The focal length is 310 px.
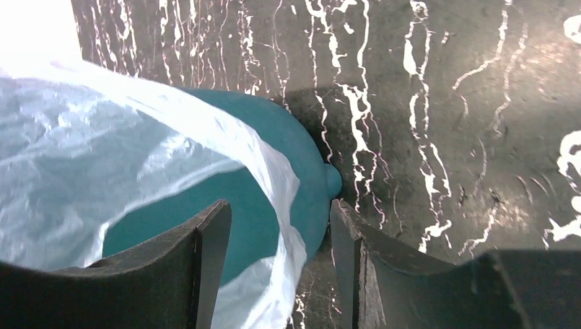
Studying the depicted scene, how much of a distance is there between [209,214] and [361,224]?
5.8cm

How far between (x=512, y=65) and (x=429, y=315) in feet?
0.71

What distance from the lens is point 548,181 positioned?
20.1 centimetres

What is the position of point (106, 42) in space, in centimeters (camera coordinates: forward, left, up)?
(62.7, 36.7, 24.4)

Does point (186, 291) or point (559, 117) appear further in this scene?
point (559, 117)

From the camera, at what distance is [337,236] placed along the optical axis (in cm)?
12.5

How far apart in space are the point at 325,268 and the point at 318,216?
0.311 feet

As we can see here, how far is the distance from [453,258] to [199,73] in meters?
0.38

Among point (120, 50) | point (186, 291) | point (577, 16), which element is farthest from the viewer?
point (120, 50)

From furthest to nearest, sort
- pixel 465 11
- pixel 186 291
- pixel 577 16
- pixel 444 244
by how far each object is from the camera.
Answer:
pixel 444 244
pixel 465 11
pixel 577 16
pixel 186 291

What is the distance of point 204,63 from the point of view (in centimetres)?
42.6

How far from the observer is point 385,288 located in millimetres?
63

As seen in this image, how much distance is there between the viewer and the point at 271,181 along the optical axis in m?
0.17

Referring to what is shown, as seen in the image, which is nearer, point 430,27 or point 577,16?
point 577,16

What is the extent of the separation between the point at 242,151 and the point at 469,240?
0.630 ft

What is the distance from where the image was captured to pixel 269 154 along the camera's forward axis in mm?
170

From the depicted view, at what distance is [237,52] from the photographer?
379 mm

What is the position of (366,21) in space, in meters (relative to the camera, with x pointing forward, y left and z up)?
(0.266, -0.065, 0.122)

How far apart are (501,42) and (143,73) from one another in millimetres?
526

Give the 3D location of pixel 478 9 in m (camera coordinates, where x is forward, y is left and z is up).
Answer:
(0.212, -0.129, 0.106)

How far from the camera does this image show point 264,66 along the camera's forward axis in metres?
0.35

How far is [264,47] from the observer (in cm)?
34.8
